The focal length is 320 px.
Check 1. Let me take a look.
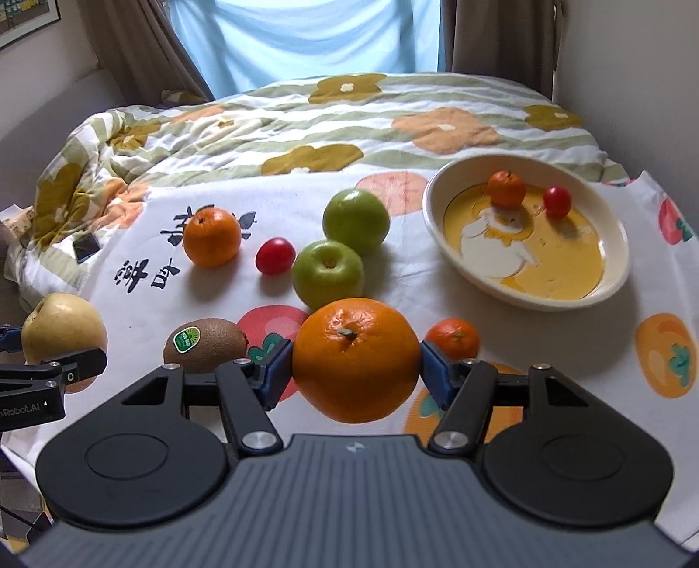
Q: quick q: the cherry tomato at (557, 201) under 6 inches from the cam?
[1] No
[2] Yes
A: 1
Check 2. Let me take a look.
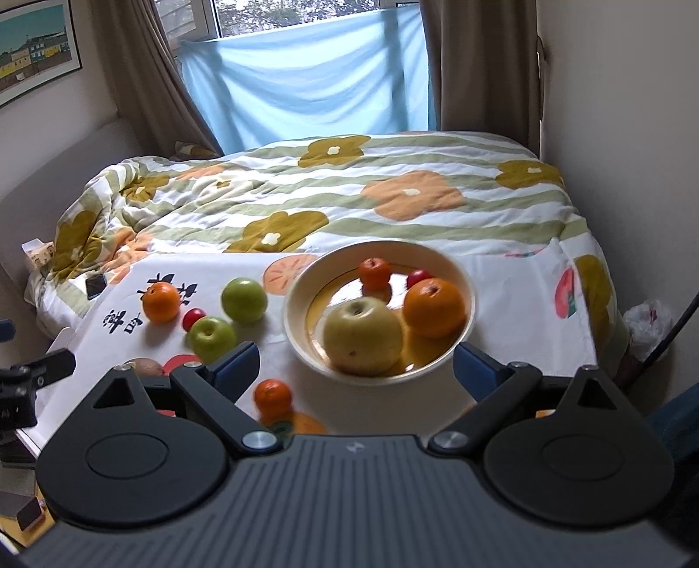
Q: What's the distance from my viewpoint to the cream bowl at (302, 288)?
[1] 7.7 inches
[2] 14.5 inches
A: 2
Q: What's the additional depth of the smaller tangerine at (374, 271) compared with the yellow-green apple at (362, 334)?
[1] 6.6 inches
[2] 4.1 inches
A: 2
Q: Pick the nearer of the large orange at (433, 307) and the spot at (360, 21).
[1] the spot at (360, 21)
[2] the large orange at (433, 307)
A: 2
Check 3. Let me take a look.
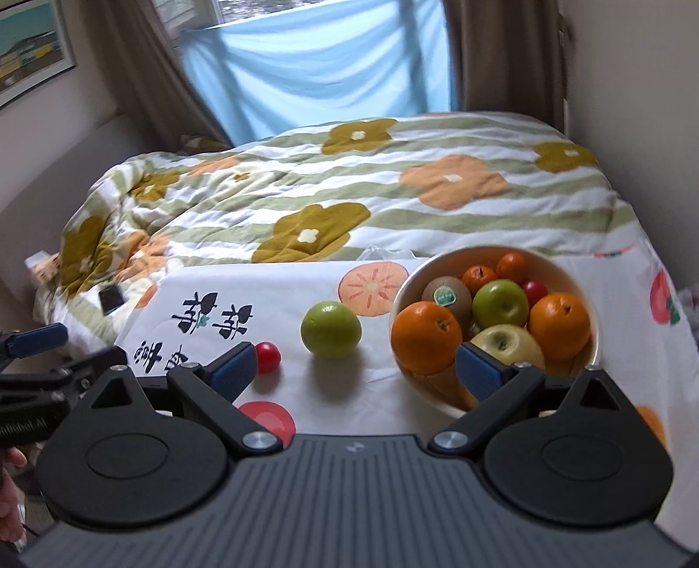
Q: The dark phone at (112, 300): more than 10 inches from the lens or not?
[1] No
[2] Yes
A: 2
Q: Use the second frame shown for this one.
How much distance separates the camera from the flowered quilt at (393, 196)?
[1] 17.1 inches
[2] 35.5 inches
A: 2
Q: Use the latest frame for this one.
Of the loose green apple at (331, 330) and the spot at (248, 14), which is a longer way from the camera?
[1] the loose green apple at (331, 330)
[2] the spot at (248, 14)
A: 2
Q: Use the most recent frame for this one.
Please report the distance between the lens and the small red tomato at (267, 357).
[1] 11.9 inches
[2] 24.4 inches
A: 1
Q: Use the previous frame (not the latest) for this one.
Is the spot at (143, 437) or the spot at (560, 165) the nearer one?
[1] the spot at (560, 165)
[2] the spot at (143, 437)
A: 2
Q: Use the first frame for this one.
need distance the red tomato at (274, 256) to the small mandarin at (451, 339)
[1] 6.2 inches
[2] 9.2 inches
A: 1
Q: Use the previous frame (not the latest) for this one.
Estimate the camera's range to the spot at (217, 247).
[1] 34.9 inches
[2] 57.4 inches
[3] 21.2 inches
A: 1
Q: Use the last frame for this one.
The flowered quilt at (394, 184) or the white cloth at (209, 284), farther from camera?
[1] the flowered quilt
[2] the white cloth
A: 1
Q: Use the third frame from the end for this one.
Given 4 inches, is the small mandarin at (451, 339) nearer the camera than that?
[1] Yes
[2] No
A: 2
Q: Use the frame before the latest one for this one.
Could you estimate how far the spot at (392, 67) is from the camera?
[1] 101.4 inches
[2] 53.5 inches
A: 2
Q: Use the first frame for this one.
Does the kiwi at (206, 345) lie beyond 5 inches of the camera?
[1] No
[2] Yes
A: 2
